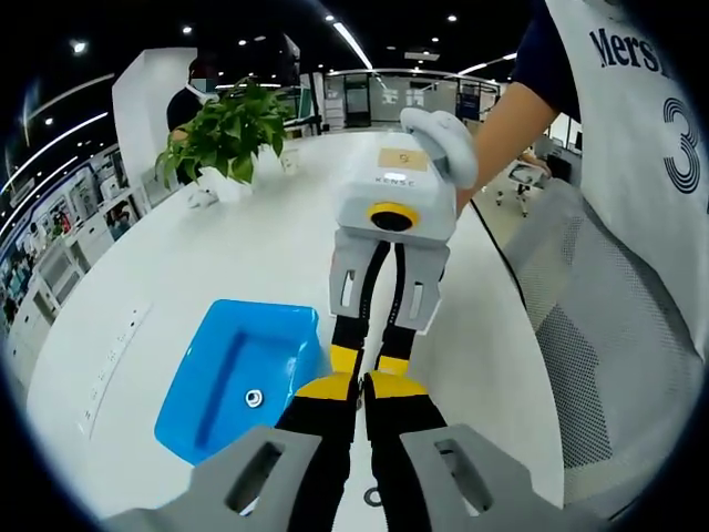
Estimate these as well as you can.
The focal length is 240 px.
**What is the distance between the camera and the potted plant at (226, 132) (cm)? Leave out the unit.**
38.9

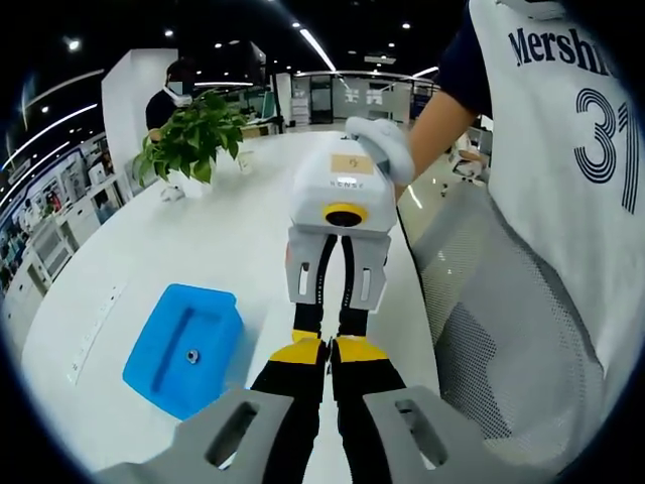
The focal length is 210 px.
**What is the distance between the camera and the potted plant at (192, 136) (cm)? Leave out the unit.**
42.9

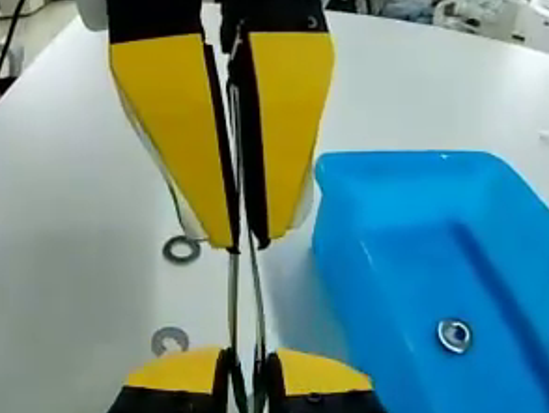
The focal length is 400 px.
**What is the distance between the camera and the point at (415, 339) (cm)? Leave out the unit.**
16.9

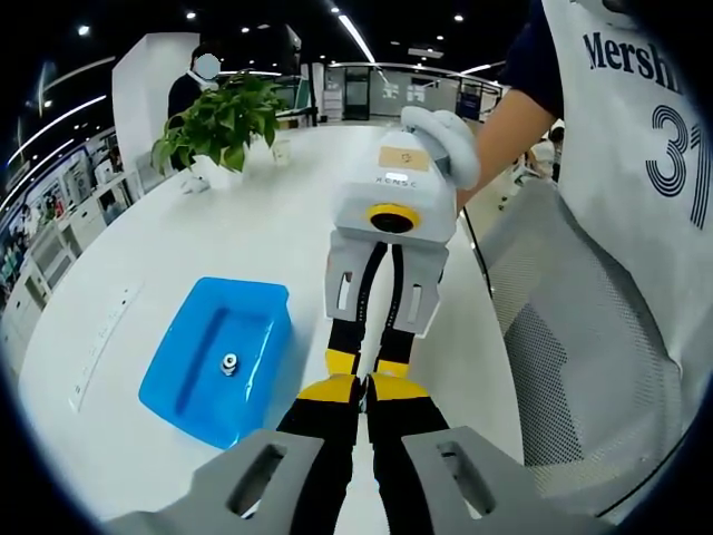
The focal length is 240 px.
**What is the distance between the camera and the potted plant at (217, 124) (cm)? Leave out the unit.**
40.7

